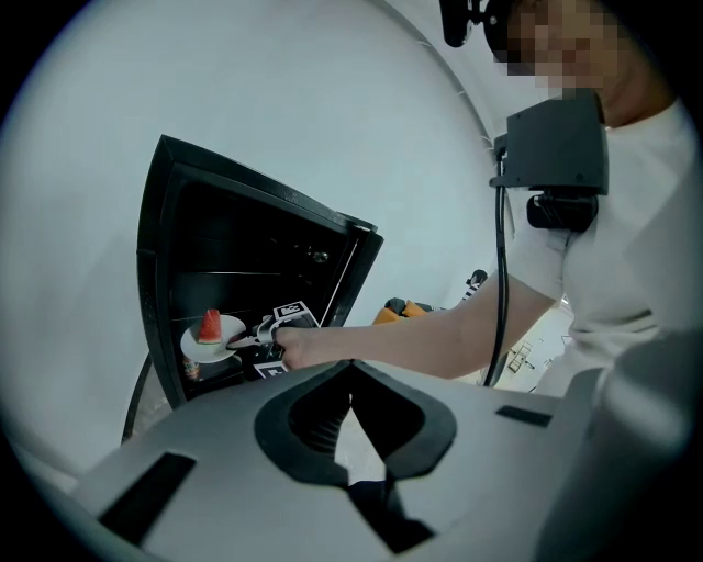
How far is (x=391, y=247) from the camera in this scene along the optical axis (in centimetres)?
128.9

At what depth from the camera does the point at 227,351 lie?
289 millimetres

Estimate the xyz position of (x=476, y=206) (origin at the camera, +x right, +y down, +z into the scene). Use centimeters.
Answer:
(151.2, -90.2, 165.8)

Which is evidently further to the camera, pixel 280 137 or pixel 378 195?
pixel 378 195

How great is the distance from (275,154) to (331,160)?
293 mm

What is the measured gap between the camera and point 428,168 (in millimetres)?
1100

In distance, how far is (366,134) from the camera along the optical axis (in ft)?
2.558

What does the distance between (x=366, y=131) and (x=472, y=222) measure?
67.88 inches

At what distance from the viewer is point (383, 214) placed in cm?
110.6

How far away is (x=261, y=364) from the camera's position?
218 mm

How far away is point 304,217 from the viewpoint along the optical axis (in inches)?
10.16

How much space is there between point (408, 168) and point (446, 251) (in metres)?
1.065

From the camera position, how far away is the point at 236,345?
11.00 inches

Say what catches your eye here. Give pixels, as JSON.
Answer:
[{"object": "plate", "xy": [200, 349]}]

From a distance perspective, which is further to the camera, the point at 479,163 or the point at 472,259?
the point at 472,259

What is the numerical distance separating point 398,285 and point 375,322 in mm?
431

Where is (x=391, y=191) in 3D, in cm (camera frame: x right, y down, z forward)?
(26.9, -61.5, 104.8)

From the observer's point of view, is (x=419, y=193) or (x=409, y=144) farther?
(x=419, y=193)
